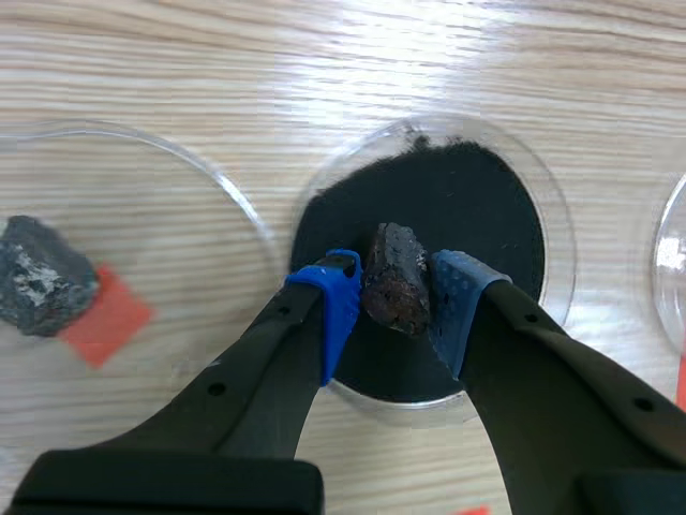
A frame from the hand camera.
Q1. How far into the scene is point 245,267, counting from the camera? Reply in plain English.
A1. That's 124 millimetres.

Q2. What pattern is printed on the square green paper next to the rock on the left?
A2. The paper next to that rock is red rather than green, and no printed pattern is visible on it.

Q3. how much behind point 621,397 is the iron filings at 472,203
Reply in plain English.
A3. It's 66 millimetres farther away.

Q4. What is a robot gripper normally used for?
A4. It is used to grasp, hold and move objects.

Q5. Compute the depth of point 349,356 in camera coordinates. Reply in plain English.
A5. 134 millimetres.

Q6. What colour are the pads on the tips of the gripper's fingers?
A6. The fingertip pads are blue.

